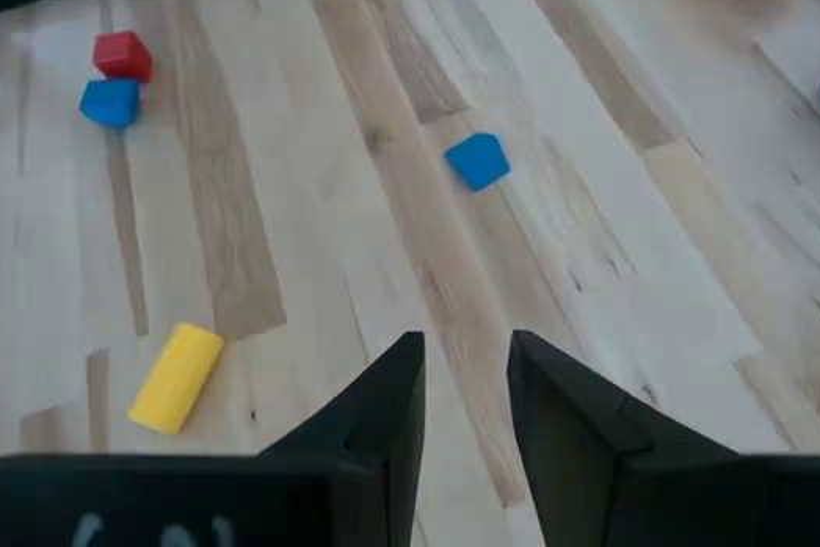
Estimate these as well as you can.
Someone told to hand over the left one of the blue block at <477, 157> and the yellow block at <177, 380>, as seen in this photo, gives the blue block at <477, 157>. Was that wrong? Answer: Yes
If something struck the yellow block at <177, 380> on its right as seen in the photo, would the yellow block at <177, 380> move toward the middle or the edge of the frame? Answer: The edge
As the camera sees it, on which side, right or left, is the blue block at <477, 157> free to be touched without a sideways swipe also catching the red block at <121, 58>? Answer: Right
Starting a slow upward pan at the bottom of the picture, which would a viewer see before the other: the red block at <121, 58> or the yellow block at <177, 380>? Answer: The yellow block
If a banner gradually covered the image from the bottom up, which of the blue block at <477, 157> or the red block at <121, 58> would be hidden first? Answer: The blue block
